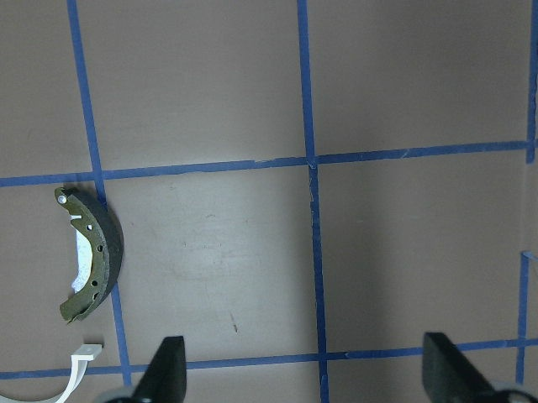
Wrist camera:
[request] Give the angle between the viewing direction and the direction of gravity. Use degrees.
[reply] about 13°
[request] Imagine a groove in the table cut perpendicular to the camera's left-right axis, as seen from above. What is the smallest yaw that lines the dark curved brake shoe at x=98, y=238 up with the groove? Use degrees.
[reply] about 0°
